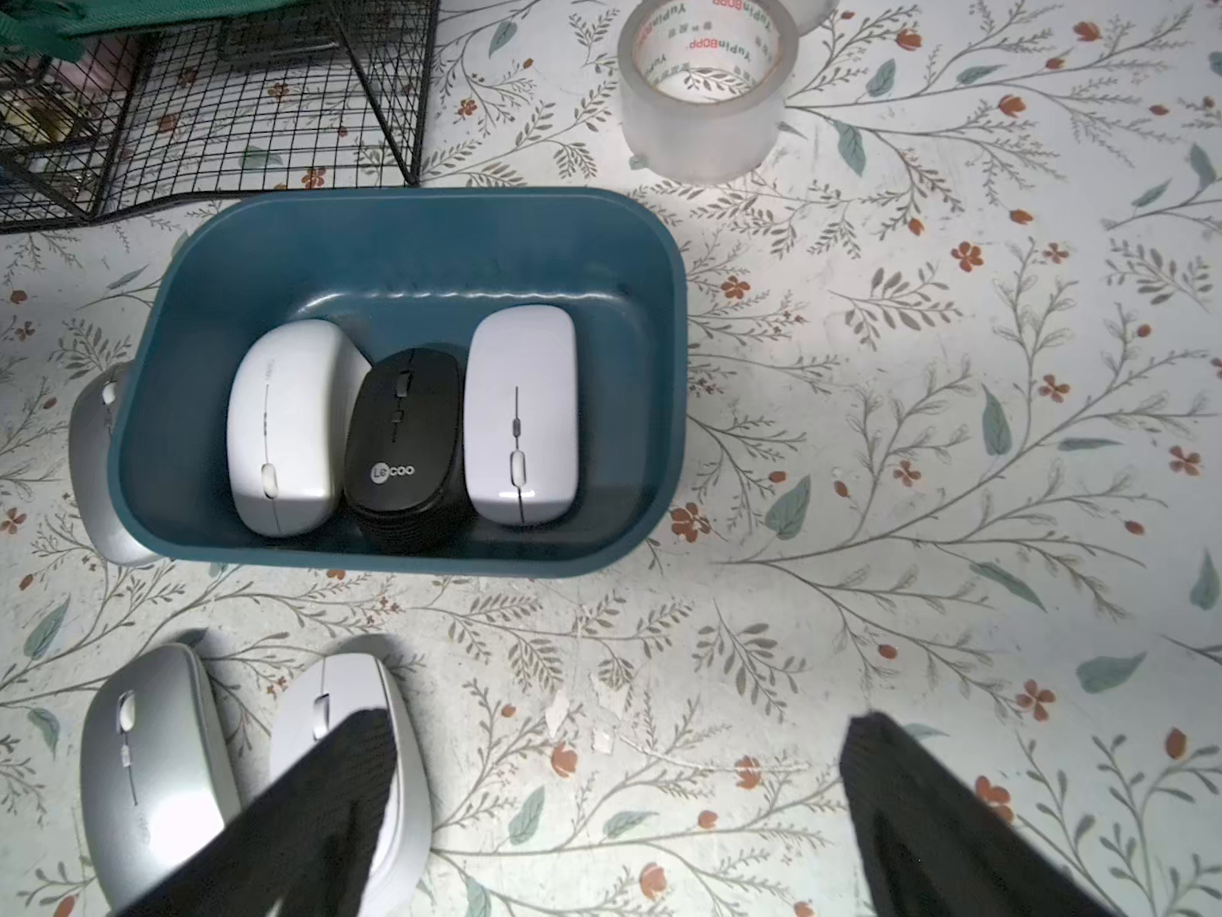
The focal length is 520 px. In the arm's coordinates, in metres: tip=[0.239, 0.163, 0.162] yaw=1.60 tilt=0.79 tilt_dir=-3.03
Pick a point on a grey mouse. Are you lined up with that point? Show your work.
Grey mouse: pixel (161, 798)
Where the gripper would land if lowered vertically: (653, 675)
Error right in the image ≈ -0.207 m
Error up in the image ≈ -0.047 m
Image right, in the arm's axes = (cos(yaw), sin(yaw)) = (cos(1.60), sin(1.60)) = (-0.029, 1.000)
Image up, in the arm's axes = (-sin(yaw), cos(yaw)) = (-1.000, -0.029)
Move = error right * image right + error up * image up = -0.207 * (-0.029, 1.000) + (-0.047) * (-1.000, -0.029) = (0.053, -0.206) m
Goal = tip + move = (0.239, 0.163) + (0.053, -0.206) = (0.292, -0.043) m
Distance to move = sqrt(0.053^2 + (-0.206)^2) = 0.213 m
Lined up (within 0.02 m)? 0.213 >= 0.02, so no
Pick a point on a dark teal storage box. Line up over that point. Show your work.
Dark teal storage box: pixel (399, 264)
Where the gripper would land if lowered vertically: (653, 675)
Error right in the image ≈ -0.136 m
Error up in the image ≈ 0.194 m
Image right, in the arm's axes = (cos(yaw), sin(yaw)) = (cos(1.60), sin(1.60)) = (-0.029, 1.000)
Image up, in the arm's axes = (-sin(yaw), cos(yaw)) = (-1.000, -0.029)
Move = error right * image right + error up * image up = -0.136 * (-0.029, 1.000) + 0.194 * (-1.000, -0.029) = (-0.190, -0.142) m
Goal = tip + move = (0.239, 0.163) + (-0.190, -0.142) = (0.049, 0.021) m
Distance to move = sqrt((-0.190)^2 + (-0.142)^2) = 0.237 m
Lined up already (within 0.02 m)? 0.237 >= 0.02, so no
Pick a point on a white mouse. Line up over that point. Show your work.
White mouse: pixel (301, 371)
Where the gripper would land if lowered vertically: (653, 675)
Error right in the image ≈ -0.173 m
Error up in the image ≈ 0.131 m
Image right, in the arm's axes = (cos(yaw), sin(yaw)) = (cos(1.60), sin(1.60)) = (-0.029, 1.000)
Image up, in the arm's axes = (-sin(yaw), cos(yaw)) = (-1.000, -0.029)
Move = error right * image right + error up * image up = -0.173 * (-0.029, 1.000) + 0.131 * (-1.000, -0.029) = (-0.126, -0.177) m
Goal = tip + move = (0.239, 0.163) + (-0.126, -0.177) = (0.113, -0.014) m
Distance to move = sqrt((-0.126)^2 + (-0.177)^2) = 0.217 m
Lined up already (within 0.02 m)? 0.217 >= 0.02, so no
